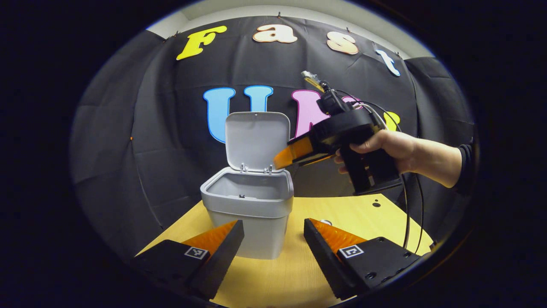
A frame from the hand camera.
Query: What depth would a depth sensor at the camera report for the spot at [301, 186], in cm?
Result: 73.9
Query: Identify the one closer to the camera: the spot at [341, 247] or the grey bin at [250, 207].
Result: spot at [341, 247]
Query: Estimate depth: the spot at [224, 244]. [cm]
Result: 8.5
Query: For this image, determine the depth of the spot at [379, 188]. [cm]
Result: 13.8
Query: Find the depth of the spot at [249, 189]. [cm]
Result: 45.2
